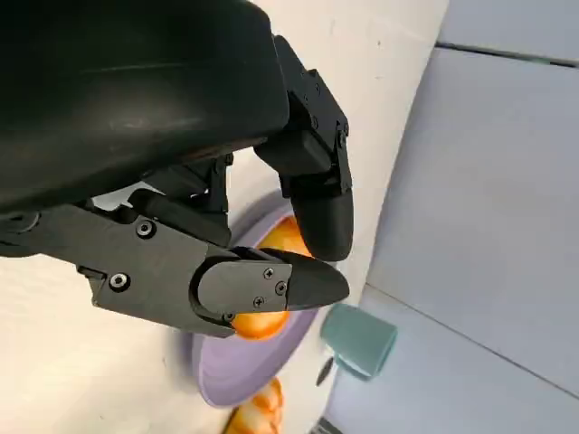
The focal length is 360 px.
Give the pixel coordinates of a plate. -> x=232, y=379
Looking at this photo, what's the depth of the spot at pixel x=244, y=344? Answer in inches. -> 13.4
